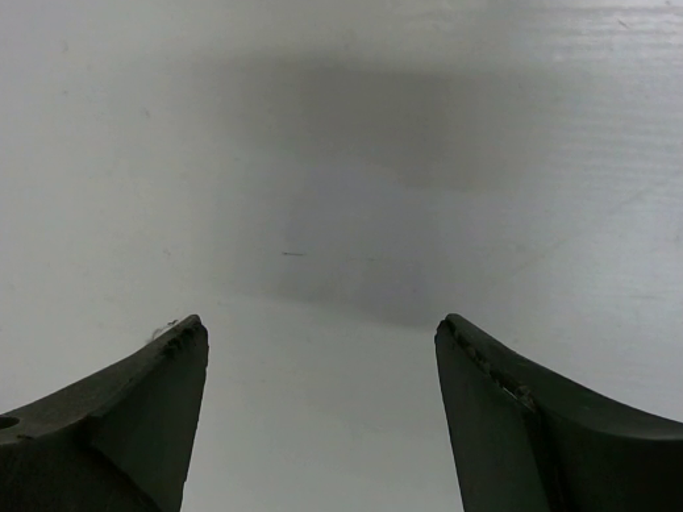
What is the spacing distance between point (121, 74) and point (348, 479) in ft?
0.738

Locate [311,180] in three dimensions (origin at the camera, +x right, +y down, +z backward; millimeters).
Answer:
(-12, -29, -199)

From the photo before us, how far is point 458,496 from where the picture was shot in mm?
260

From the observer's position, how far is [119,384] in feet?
0.304

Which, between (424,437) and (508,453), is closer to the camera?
(508,453)

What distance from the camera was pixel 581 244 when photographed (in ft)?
0.601

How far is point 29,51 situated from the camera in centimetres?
20.4

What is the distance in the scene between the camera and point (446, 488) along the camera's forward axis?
26.0 centimetres

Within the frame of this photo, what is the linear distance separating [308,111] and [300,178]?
27mm

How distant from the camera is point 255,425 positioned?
0.906 ft

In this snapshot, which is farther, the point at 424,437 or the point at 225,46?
the point at 424,437

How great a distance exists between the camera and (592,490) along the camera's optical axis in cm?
6.4

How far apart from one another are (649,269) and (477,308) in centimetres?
6.1

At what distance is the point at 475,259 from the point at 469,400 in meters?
0.089

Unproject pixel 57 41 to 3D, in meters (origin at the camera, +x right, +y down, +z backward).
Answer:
(-0.113, -0.085, -0.199)

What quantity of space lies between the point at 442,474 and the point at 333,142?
171 millimetres

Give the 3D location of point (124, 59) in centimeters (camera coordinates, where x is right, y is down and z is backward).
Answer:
(-8.4, -7.6, -19.5)

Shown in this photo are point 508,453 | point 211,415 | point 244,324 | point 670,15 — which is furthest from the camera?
point 211,415

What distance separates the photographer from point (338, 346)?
23.5cm

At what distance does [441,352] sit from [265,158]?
103 mm

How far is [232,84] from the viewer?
0.189 metres

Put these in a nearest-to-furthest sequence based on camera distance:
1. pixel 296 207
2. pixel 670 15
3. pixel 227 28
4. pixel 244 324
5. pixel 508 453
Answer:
1. pixel 508 453
2. pixel 670 15
3. pixel 227 28
4. pixel 296 207
5. pixel 244 324

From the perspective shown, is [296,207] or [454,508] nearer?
[296,207]
